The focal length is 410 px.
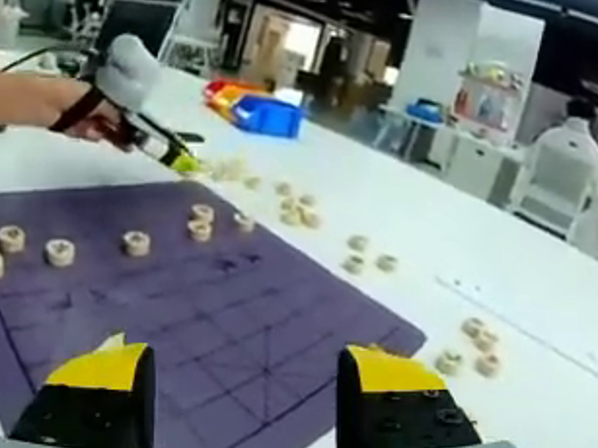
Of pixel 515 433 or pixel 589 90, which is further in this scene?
pixel 589 90

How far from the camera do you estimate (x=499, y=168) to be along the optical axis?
9.634 ft

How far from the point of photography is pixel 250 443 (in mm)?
234

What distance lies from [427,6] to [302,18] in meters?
1.748

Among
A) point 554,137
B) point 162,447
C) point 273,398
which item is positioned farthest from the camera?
point 554,137

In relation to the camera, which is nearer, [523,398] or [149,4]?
[523,398]

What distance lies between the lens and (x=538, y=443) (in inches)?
10.97

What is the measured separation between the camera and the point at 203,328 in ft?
1.046

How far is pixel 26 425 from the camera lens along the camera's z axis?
0.064 meters

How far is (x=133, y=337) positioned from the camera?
0.923ft

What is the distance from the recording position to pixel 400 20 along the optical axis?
512.1 centimetres

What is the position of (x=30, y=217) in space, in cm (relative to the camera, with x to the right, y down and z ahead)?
(-27.6, 0.2, 36.1)

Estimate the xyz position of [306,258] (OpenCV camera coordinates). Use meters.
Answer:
(0.010, 0.041, 0.487)

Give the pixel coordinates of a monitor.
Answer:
(135, 26)

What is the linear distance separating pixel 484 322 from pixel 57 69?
130.3 cm

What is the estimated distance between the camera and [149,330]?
0.966 feet

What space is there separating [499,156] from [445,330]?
2915 millimetres

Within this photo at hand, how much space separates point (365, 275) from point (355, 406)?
15.90 inches
